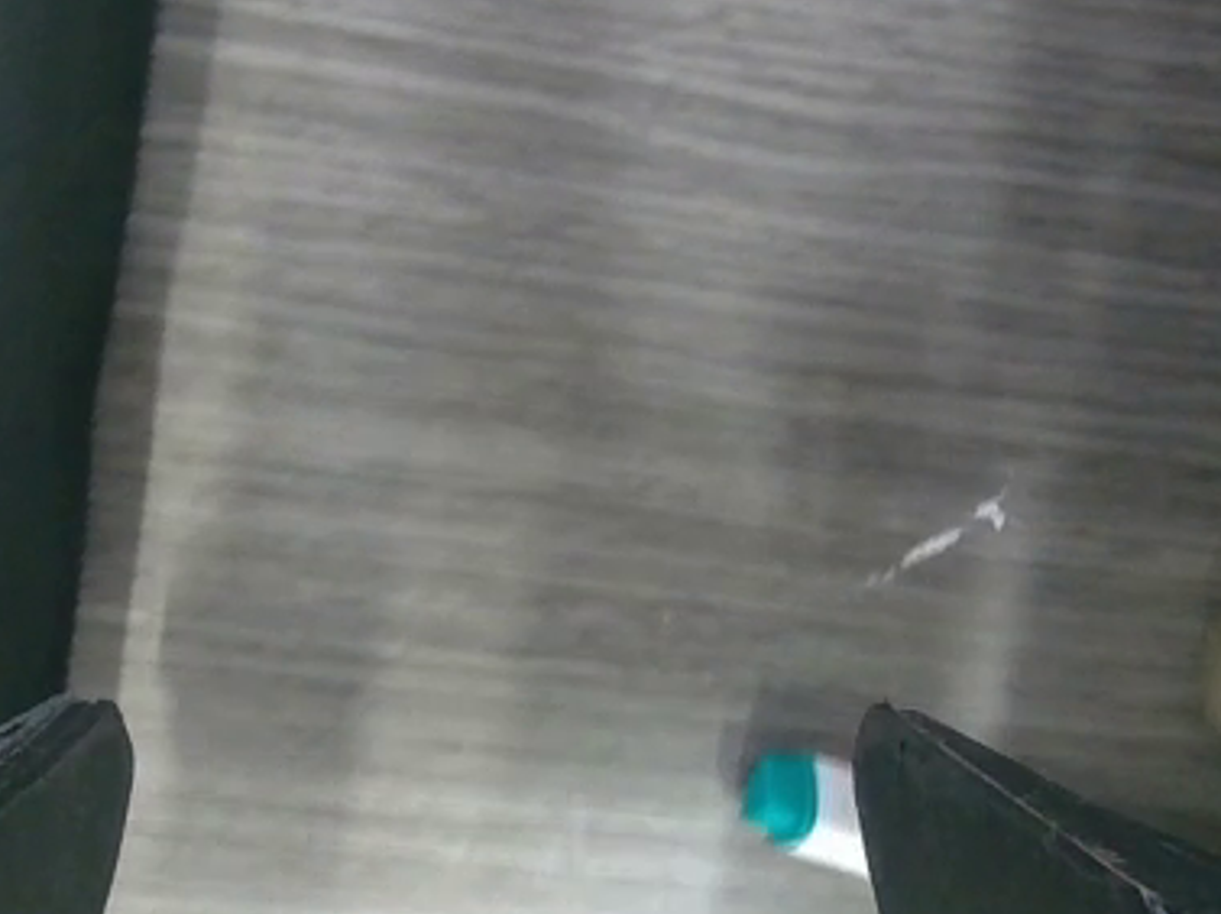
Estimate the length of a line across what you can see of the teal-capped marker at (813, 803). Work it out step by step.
Real size ≈ 1.3 cm
Endpoints: (796, 856), (828, 761)
Apparent size = √((828 - 796)² + (856 - 761)²) = 100 px
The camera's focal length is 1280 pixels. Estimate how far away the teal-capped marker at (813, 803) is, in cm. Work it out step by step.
Distance from the camera = focal length · real size / apparent size = 1280 · 1.3 / 100 = 16.6 cm
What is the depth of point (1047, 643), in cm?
17.3
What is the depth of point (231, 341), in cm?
15.9
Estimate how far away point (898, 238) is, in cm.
16.0
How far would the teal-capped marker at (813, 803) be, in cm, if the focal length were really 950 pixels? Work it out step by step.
Distance from the camera = focal length · real size / apparent size = 950 · 1.3 / 100 = 12.3 cm
